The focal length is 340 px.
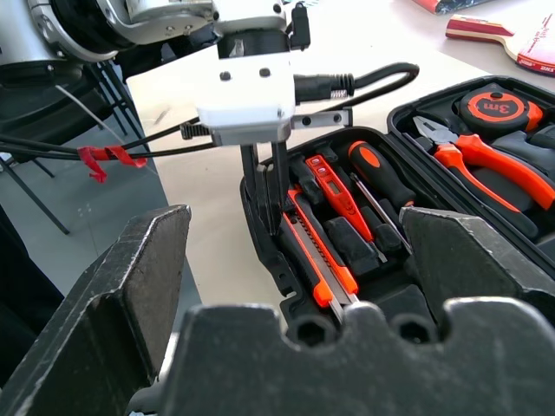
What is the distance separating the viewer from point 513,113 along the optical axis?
27.5 cm

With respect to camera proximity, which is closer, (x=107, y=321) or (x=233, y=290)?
(x=107, y=321)

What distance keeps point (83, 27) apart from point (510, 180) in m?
0.318

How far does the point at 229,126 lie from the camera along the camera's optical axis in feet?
0.525

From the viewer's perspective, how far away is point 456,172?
0.250 meters

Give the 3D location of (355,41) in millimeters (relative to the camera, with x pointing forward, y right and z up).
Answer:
(448, 108, 220)

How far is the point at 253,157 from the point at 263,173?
17mm

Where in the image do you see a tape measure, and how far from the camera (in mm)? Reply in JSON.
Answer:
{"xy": [494, 109], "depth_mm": 282}

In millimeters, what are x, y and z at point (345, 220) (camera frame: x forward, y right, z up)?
(252, 53, -9)

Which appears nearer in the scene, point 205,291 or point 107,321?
point 107,321

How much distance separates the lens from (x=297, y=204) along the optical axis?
26.9 cm

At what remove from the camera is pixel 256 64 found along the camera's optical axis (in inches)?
6.55

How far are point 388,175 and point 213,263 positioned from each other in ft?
0.501

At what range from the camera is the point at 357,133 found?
304mm

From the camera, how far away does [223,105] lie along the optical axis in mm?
154

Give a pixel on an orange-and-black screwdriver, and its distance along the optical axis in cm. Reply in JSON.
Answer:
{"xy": [382, 170], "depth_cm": 26.8}

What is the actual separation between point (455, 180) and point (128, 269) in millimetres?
238

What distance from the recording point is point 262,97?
0.155m

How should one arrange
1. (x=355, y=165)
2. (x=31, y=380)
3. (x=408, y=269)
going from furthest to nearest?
(x=355, y=165), (x=408, y=269), (x=31, y=380)
